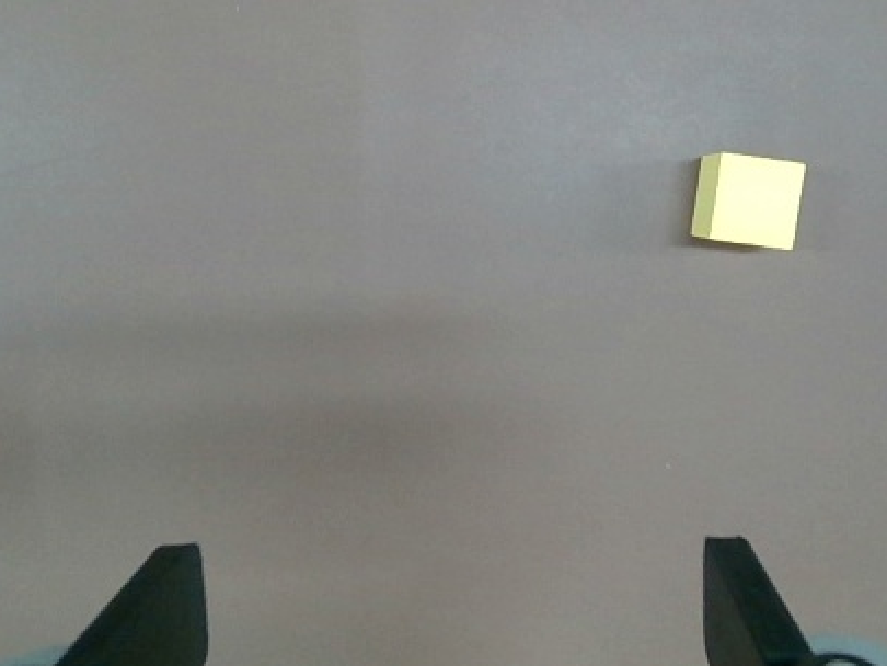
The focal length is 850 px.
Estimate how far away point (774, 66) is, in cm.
64.4
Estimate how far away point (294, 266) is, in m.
0.651
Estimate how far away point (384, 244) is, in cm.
65.1
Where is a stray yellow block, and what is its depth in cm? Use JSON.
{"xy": [747, 202], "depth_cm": 59.2}
